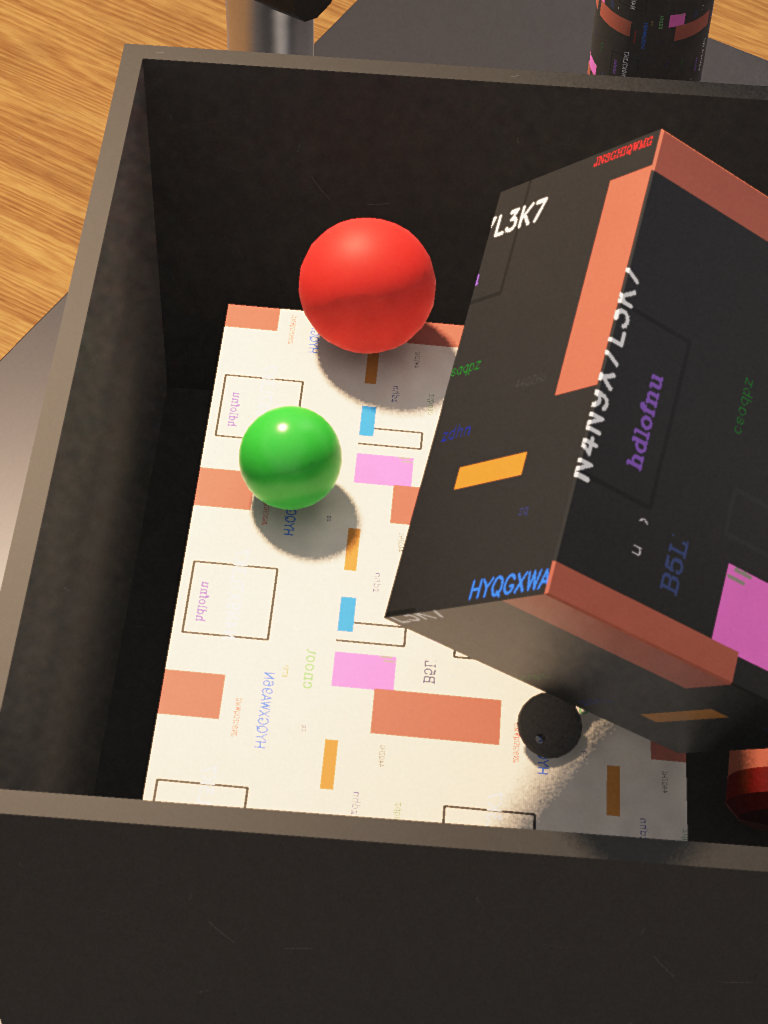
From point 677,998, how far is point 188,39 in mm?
1641

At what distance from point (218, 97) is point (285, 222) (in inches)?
3.15

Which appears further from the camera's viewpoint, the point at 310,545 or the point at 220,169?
the point at 220,169

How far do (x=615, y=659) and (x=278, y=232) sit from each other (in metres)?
0.381

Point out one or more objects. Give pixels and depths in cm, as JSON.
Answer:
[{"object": "ball", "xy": [290, 457], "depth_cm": 90.6}]

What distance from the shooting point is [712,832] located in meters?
1.007

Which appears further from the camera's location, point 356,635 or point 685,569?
point 356,635

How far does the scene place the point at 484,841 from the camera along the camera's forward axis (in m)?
0.751

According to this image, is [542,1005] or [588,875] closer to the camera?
[588,875]

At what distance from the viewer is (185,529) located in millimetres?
1109

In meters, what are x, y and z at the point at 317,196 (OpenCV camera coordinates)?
(-0.031, -0.148, 1.056)

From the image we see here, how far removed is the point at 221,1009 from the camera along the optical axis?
0.853m

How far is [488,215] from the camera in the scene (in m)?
1.057

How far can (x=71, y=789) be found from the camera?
3.109ft

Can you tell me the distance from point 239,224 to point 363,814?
0.349 m

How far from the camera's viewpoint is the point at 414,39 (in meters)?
1.354

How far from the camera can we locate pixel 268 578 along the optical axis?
2.992 feet

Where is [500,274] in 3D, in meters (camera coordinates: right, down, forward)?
(0.043, -0.087, 0.826)
